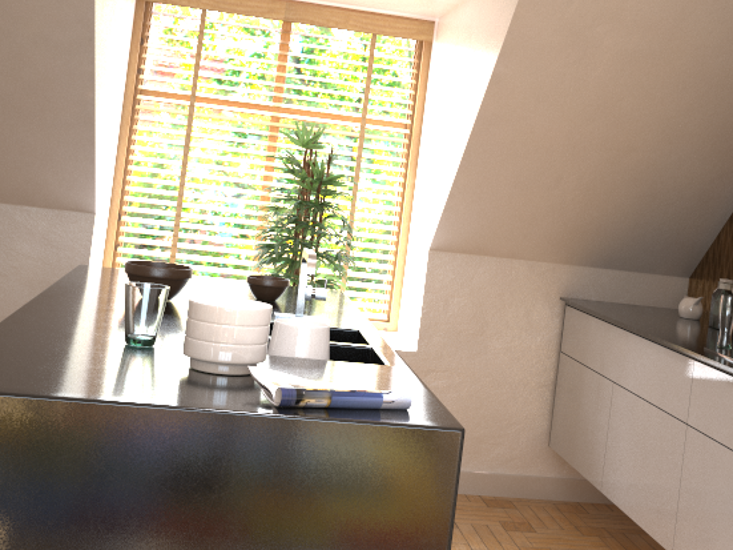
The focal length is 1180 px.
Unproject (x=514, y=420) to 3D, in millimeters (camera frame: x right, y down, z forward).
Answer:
(679, 662, 5457)

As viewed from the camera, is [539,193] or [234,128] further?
[234,128]

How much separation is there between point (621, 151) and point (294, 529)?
290cm

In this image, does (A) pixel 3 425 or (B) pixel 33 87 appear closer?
(A) pixel 3 425

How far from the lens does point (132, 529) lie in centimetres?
224

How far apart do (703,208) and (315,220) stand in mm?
1703

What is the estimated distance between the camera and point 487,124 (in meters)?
4.63

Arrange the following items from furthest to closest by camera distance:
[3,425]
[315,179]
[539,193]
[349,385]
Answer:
1. [315,179]
2. [539,193]
3. [349,385]
4. [3,425]

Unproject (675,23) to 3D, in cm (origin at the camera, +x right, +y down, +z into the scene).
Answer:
(112, -91, 415)

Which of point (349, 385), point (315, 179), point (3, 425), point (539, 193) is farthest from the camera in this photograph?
point (315, 179)

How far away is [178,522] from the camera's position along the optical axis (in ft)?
7.38

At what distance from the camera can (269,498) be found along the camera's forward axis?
2267mm

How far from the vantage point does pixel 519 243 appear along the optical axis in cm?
528

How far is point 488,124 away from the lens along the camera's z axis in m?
4.63

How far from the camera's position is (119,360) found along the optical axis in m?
2.64

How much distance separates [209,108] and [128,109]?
384 millimetres

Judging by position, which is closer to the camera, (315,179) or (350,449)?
(350,449)

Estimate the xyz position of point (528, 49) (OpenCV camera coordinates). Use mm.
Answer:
(599, -830, 4281)

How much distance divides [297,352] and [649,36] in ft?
6.64

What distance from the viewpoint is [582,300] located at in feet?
17.6

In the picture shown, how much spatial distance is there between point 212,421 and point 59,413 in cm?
27

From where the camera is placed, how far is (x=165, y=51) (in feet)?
18.9

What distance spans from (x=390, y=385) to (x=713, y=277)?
9.67 feet
